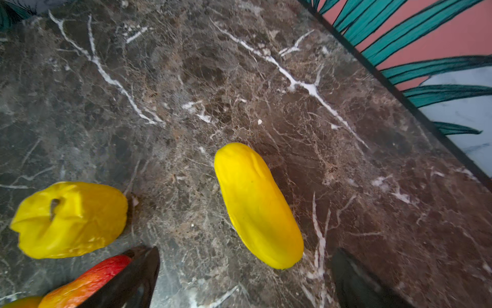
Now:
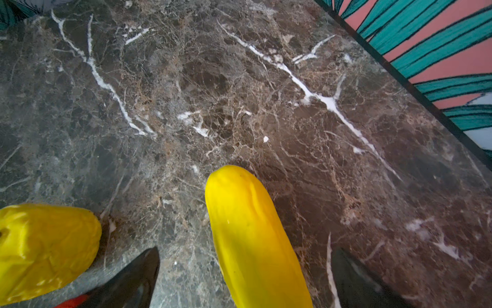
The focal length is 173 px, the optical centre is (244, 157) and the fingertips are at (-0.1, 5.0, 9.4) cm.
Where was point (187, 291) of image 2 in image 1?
[204, 245]
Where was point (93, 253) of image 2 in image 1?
[124, 221]
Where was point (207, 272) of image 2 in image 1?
[219, 229]
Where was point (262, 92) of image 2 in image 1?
[254, 82]
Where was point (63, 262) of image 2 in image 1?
[105, 224]
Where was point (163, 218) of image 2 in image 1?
[179, 191]
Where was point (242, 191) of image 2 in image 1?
[246, 160]
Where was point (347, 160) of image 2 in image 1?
[326, 134]
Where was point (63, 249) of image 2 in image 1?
[105, 214]
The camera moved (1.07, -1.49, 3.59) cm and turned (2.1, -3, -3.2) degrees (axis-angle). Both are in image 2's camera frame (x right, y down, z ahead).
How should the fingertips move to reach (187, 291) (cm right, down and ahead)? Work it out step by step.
Match in image 1: (204, 245)
Lens distortion: small
Without the rotation = (204, 245) rotated by (-2.1, 3, 3.2) degrees = (208, 250)
Shift in y = 250 - 291 = -41 px
Pixels from centre = 250 - 157 = 93 px
Depth = (focal length * move down - pixels from centre * move ahead) / shift = (173 * (-1.49) - 93 * 3.59) / (-41) = (-257.77 - 333.87) / (-41) = -591.64 / (-41) = 14.4 cm
Right of the camera ≈ -4.8 cm
Down from the camera ≈ 10.4 cm
Offset = (right, down, depth) - fingertips = (-4.8, 10.4, 14.4) - (-0.1, 5.0, 9.4) = (-4.7, 5.4, 5.0) cm
Between the fingers? no
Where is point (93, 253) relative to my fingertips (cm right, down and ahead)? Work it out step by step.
Match in image 1: (124, 221)
Lens distortion: small
Without the rotation = (124, 221) rotated by (-2.1, 3, 3.2) degrees = (132, 219)
Shift in x = 132 - 93 = 39 px
Pixels from centre = 132 - 244 = -112 px
Depth = (focal length * move right - pixels from centre * move ahead) / shift = (173 * 1.07 - (-112) * 3.59) / 39 = (185.11 - (-402.08)) / 39 = 587.19 / 39 = 15.1 cm
Right of the camera ≈ -13.3 cm
Down from the camera ≈ 7.8 cm
Offset = (right, down, depth) - fingertips = (-13.3, 7.8, 15.1) - (-0.1, 5.0, 9.4) = (-13.2, 2.8, 5.7) cm
Between the fingers? no
